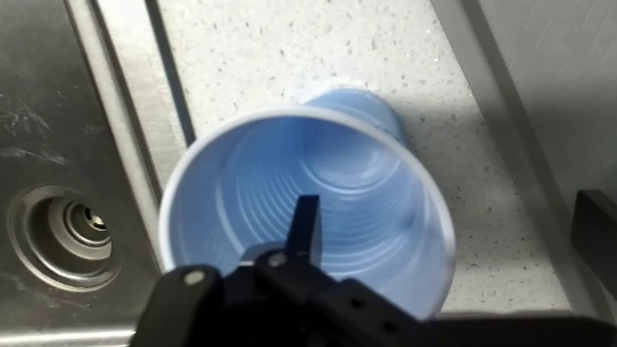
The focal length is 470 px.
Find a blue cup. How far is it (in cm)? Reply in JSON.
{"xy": [321, 146], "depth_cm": 25.6}
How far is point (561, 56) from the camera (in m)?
0.228
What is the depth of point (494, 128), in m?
0.228
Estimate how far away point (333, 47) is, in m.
0.239
